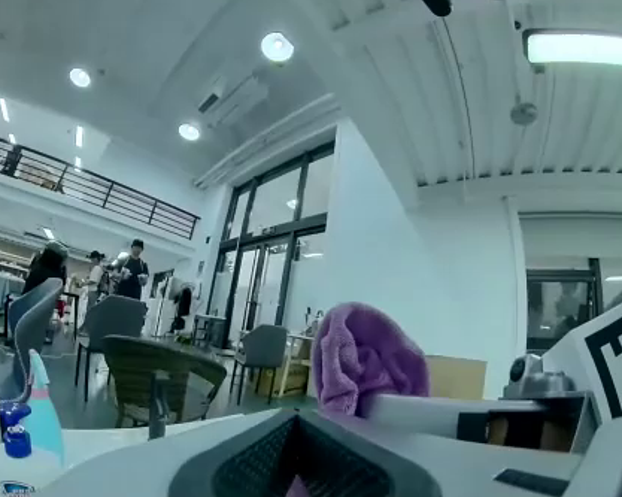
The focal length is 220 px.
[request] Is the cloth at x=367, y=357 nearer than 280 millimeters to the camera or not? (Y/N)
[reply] Y.
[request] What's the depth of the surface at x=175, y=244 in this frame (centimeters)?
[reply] Somewhere near 555.6 centimeters.
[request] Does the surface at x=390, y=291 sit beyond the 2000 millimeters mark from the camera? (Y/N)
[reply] Y.
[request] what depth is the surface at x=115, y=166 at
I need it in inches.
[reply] That's 172.4 inches.
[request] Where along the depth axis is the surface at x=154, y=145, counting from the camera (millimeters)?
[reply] It's about 4945 millimeters away.
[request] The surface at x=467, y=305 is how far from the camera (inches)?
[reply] Maybe 81.0 inches.
